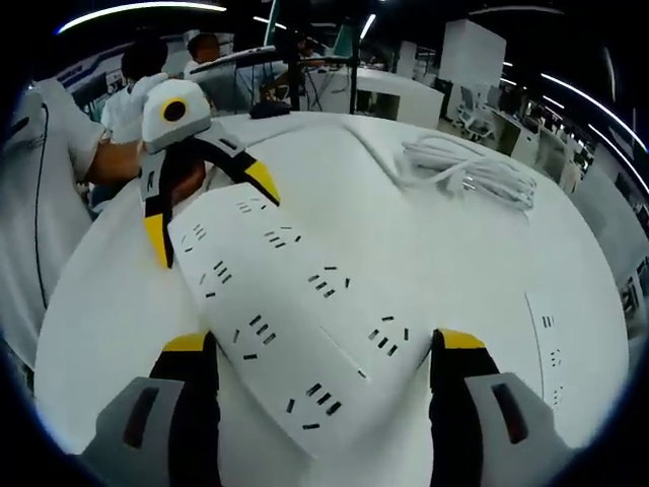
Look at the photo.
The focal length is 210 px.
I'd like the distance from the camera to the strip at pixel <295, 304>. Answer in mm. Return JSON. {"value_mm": 109}
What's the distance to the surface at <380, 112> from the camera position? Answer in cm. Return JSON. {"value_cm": 180.6}
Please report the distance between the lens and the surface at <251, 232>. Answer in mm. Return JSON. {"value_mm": 140}
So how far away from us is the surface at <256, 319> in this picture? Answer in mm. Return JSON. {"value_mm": 104}
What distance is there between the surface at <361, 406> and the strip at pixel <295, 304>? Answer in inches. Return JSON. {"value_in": 2.4}
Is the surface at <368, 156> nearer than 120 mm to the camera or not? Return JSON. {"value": false}
